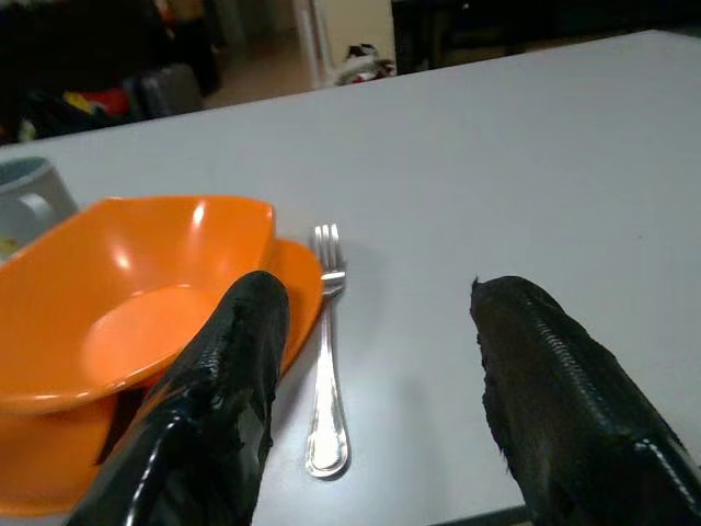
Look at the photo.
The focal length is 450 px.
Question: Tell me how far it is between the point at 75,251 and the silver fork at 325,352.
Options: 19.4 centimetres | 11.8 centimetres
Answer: 19.4 centimetres

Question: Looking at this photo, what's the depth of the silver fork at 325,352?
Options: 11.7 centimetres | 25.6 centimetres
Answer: 25.6 centimetres

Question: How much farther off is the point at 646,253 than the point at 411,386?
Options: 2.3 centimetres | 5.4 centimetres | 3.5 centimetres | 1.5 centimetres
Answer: 5.4 centimetres

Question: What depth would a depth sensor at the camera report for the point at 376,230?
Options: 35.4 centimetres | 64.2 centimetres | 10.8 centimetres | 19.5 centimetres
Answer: 35.4 centimetres

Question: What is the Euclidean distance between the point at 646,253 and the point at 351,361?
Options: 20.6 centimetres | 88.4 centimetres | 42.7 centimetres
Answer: 20.6 centimetres

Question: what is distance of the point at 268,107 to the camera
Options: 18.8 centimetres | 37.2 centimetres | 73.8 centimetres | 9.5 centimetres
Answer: 73.8 centimetres

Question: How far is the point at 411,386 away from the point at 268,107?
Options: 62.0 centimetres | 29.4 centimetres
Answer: 62.0 centimetres

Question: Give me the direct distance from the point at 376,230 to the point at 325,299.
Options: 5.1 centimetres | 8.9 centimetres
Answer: 8.9 centimetres

